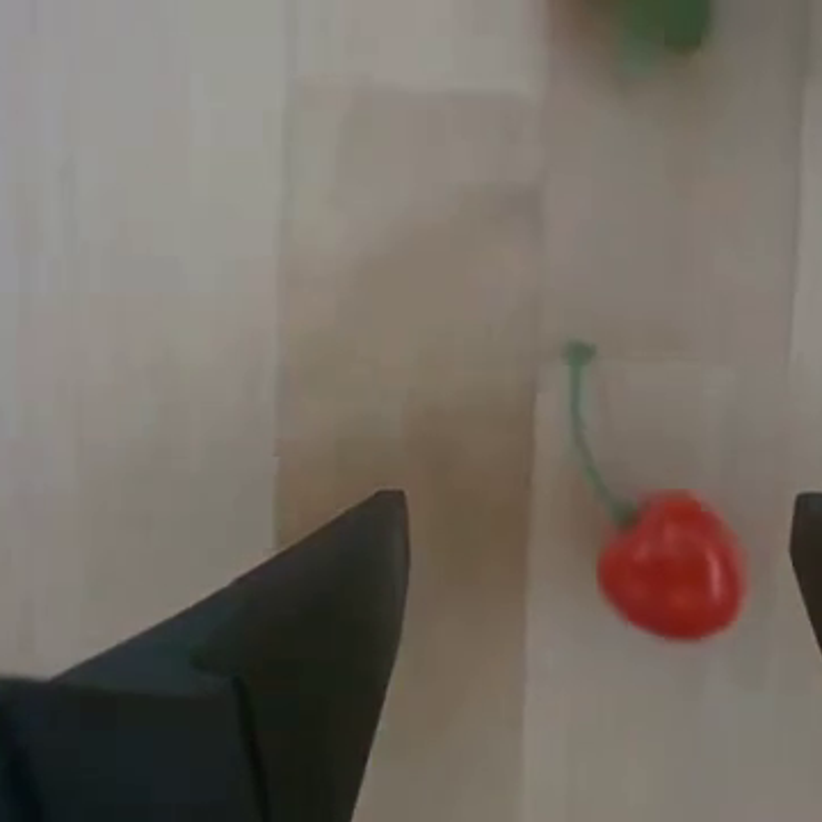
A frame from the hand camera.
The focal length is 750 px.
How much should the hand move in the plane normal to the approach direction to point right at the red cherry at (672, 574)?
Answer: Right 0.016 m, down 0.015 m
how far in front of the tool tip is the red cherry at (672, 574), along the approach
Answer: 0.012 m
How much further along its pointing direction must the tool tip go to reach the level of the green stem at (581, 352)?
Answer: 0.040 m
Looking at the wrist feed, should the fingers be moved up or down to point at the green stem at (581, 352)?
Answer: Up
